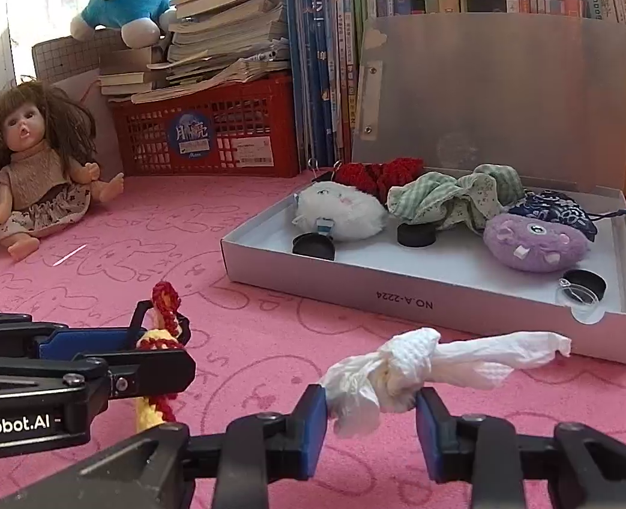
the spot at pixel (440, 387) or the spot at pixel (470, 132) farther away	The spot at pixel (470, 132).
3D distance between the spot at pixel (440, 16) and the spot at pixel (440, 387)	43.6 centimetres.
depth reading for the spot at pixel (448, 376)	13.9 centimetres.
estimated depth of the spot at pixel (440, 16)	46.2 centimetres.
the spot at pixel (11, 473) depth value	19.4 centimetres.
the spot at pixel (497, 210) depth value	34.3 centimetres.
